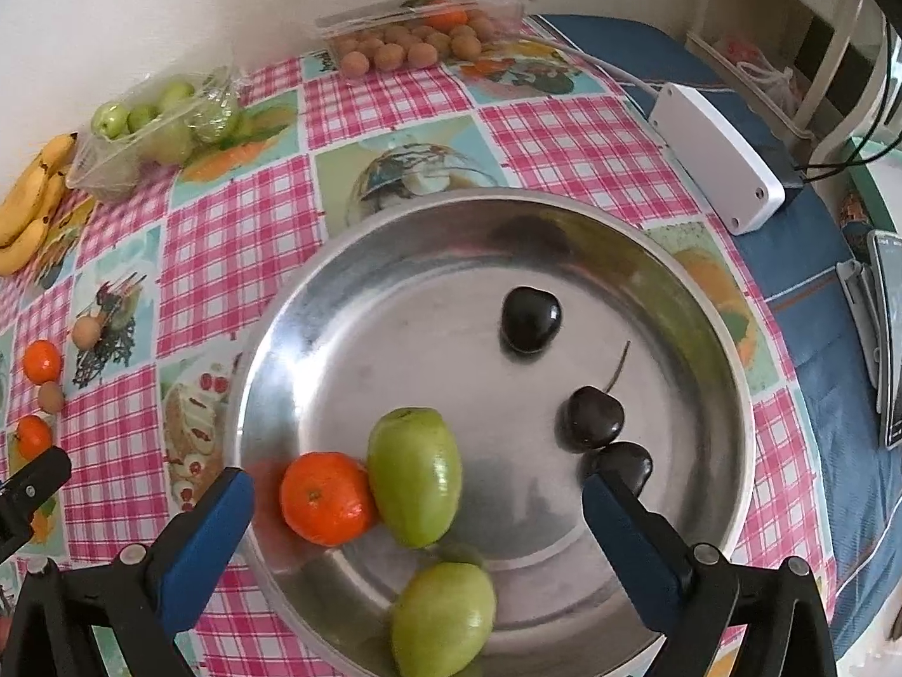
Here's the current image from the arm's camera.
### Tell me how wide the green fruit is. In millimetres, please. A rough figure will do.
37 millimeters

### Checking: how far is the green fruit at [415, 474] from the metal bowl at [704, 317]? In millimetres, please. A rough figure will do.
148 millimeters

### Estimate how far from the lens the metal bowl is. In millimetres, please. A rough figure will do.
144 millimeters

